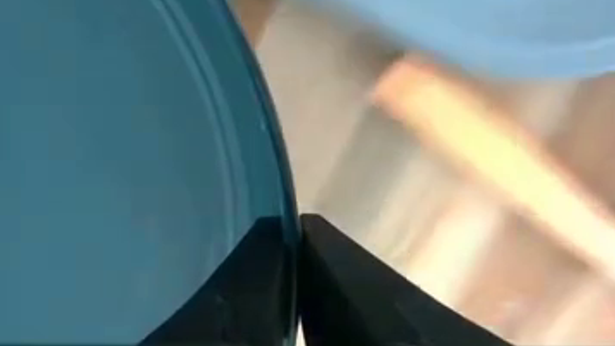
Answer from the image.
How much distance separates the camera from the spot at (243, 7)? Use mm. Approximately 193 mm
How much distance separates the camera from the spot at (610, 98)? Use mm. Approximately 175 mm
How much distance separates the camera from the spot at (328, 107)? Use mm. Approximately 196 mm
How much distance separates the camera from the spot at (464, 231)? Use mm. Approximately 197 mm
